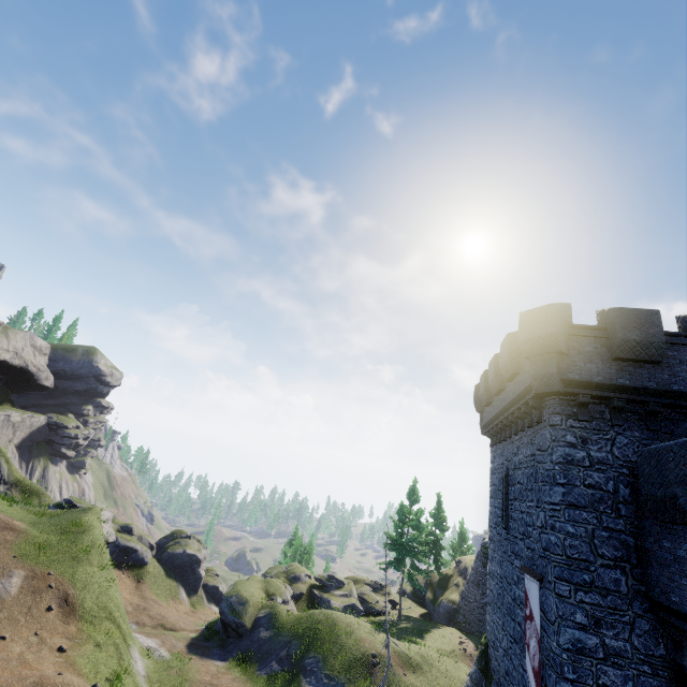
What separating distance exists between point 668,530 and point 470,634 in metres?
30.1

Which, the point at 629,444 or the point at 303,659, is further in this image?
the point at 303,659

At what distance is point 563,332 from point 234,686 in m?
24.6

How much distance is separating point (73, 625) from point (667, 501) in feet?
74.9

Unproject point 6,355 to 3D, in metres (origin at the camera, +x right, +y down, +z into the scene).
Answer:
(-51.65, 1.89, 52.72)

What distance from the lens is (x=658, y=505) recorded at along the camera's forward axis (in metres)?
8.86

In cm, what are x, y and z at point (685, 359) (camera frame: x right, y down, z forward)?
(1126, 51, 1131)

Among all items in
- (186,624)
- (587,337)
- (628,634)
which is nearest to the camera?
(628,634)

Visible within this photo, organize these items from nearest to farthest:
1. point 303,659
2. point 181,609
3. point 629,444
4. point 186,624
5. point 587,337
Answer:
point 629,444
point 587,337
point 303,659
point 186,624
point 181,609

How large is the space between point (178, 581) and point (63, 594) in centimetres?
2600

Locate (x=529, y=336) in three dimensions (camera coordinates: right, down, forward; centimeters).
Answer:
(682, -26, 1258)

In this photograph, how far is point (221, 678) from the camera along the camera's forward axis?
19.7m

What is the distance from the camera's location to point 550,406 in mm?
12133

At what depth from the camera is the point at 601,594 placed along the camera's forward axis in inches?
384

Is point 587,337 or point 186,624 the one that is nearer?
point 587,337

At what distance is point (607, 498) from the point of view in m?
10.6

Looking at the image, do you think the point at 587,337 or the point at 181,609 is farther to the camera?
the point at 181,609

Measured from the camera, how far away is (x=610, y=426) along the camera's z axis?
37.2 feet

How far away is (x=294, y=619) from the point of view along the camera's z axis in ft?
76.1

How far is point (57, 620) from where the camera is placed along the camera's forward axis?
14945mm

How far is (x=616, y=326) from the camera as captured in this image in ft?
38.1

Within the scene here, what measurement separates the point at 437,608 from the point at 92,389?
2961 inches

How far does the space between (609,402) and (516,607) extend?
8.62 m
